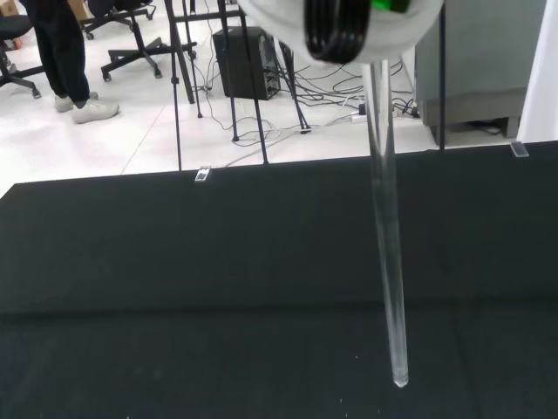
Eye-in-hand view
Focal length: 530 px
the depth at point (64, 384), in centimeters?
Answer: I'd say 55.3 cm.
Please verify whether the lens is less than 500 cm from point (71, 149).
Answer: Yep
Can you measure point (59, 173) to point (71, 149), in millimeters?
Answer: Estimated: 239 mm.
